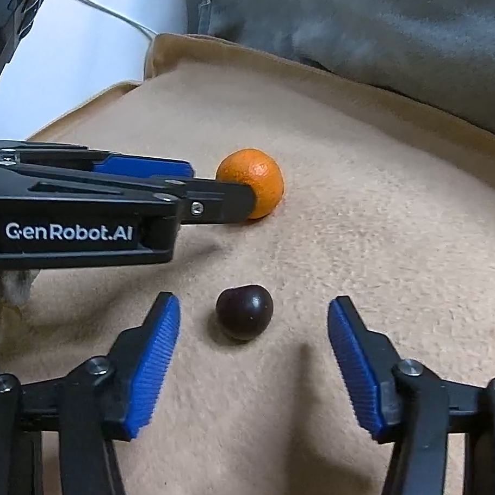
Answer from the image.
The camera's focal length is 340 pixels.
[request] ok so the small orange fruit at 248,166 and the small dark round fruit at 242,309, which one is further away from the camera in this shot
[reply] Between the small orange fruit at 248,166 and the small dark round fruit at 242,309, the greater distance from the camera belongs to the small orange fruit.
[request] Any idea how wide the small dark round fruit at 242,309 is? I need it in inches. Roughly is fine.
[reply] Measured across, the small dark round fruit at 242,309 comes to 1 in.
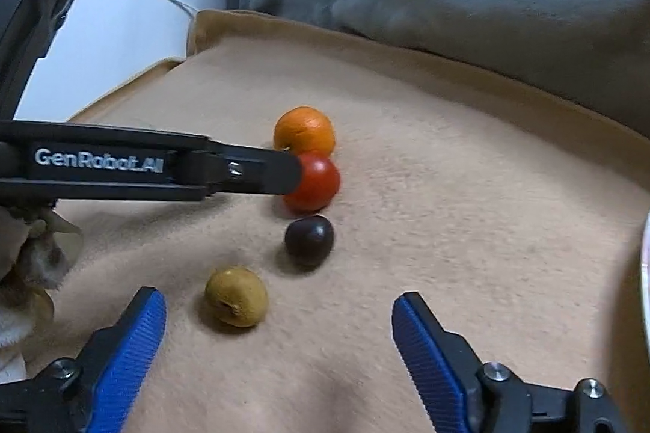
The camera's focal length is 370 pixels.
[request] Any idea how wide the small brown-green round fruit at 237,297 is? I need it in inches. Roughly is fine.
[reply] Measured across, the small brown-green round fruit at 237,297 comes to 1 in.
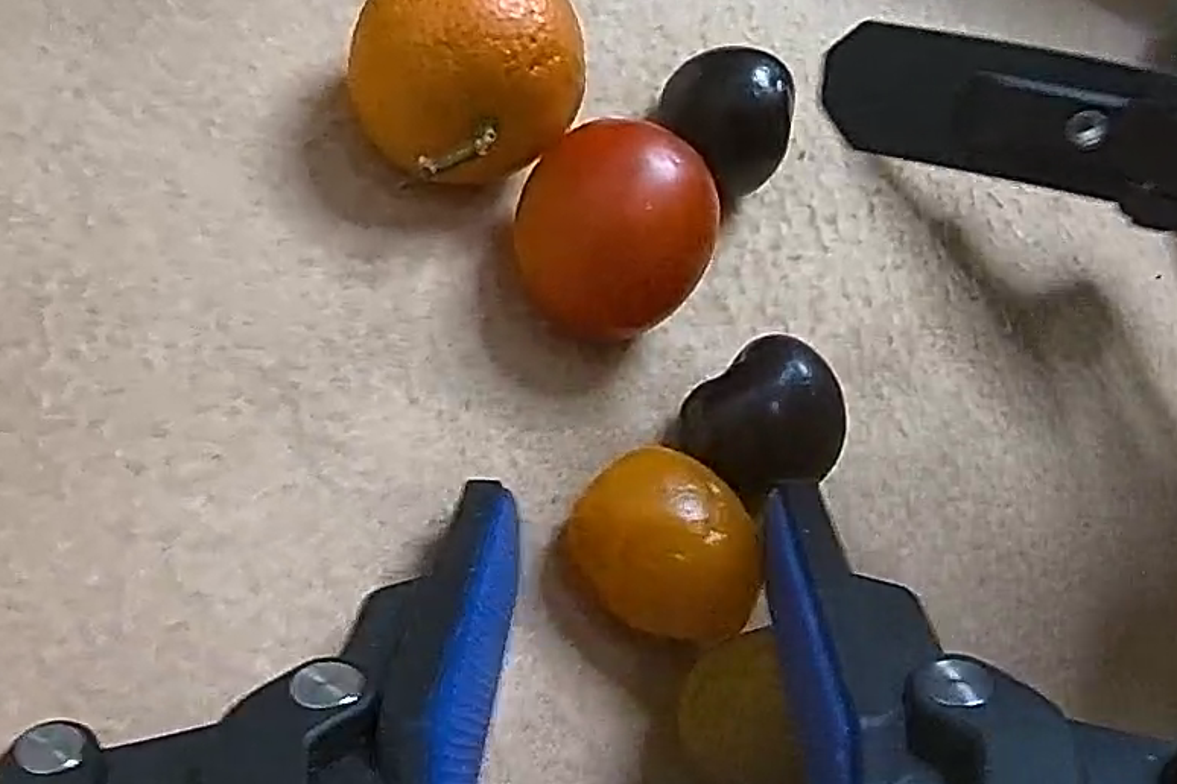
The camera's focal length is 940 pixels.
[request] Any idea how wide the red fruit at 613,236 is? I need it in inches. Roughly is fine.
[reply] Measured across, the red fruit at 613,236 comes to 1 in.
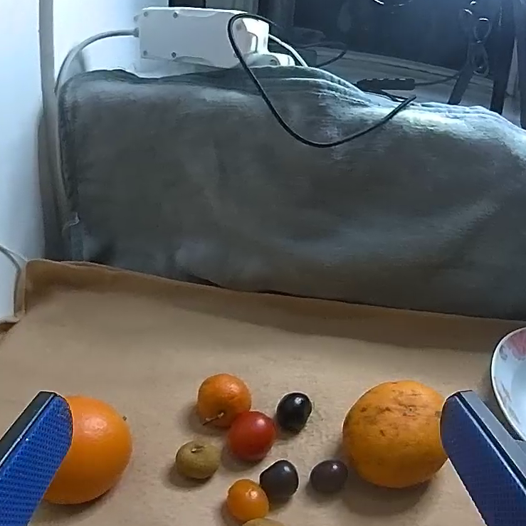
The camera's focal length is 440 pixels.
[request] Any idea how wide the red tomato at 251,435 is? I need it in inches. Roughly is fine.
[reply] Measured across, the red tomato at 251,435 comes to 1 in.
